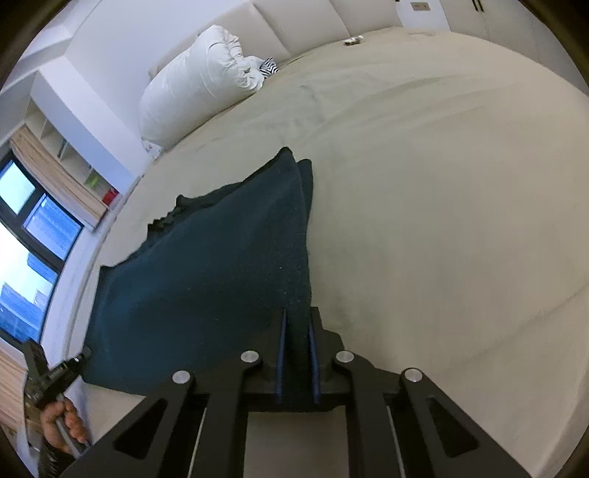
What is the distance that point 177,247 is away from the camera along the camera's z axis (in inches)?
9.23

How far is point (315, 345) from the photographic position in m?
0.085

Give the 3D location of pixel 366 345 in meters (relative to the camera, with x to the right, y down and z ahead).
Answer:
(0.041, 0.051, 0.122)

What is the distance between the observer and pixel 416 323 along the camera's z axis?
11.4cm

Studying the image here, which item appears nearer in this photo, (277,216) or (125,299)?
(277,216)

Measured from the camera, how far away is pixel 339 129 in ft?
0.872

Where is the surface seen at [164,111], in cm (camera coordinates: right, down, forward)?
(-62.1, -69.4, 77.3)

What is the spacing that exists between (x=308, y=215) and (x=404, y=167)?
0.101 meters

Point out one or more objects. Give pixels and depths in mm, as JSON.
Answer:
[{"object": "cloth", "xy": [220, 279], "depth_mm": 176}, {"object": "white pillow", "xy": [198, 88], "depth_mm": 725}]

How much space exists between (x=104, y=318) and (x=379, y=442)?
0.385 m

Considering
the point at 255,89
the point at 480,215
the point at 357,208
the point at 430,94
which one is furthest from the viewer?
the point at 255,89

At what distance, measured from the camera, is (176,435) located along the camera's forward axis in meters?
0.042

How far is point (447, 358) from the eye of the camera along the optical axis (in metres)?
0.095

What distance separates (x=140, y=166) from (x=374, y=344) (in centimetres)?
222.3

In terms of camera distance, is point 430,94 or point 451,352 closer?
point 451,352

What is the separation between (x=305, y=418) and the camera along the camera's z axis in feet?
0.366

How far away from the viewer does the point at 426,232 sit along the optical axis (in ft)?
0.460

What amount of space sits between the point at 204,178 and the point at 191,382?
1.322 ft
